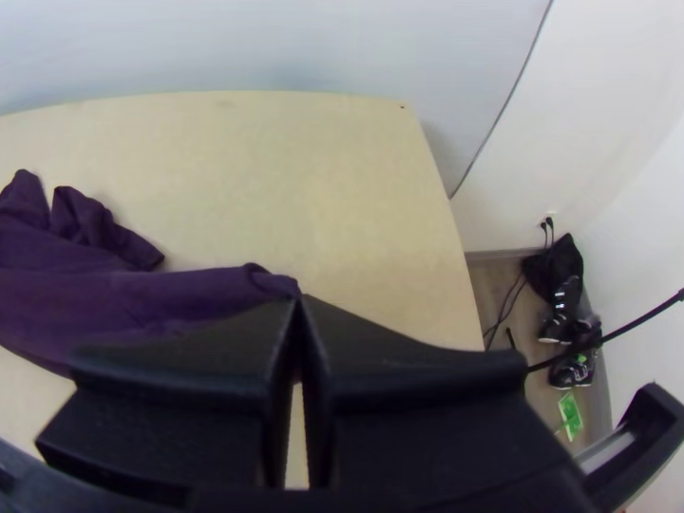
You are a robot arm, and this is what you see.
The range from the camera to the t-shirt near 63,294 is 24 cm.
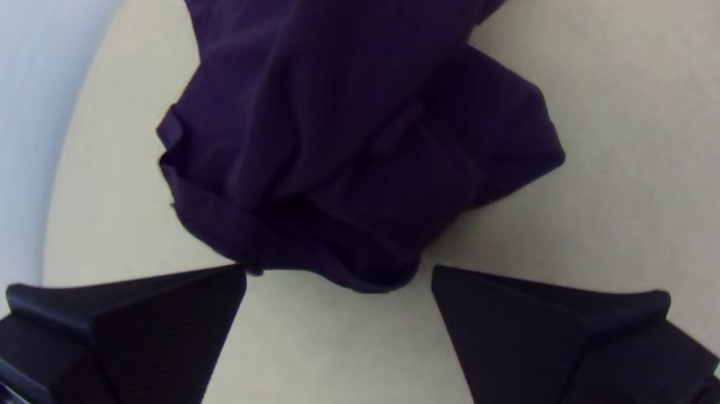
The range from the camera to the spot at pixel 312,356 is 15 cm.
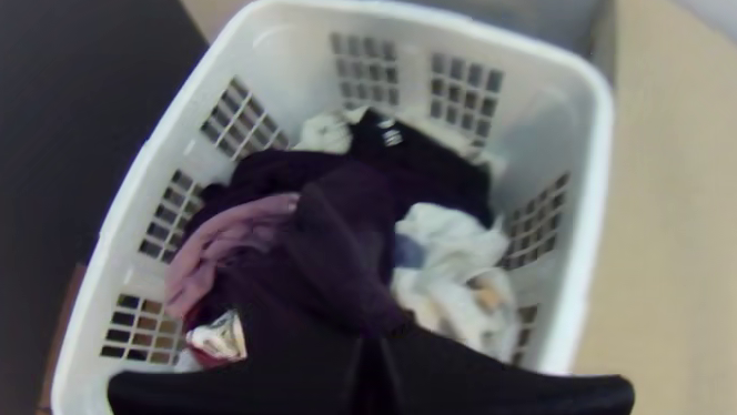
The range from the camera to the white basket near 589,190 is 26 cm.
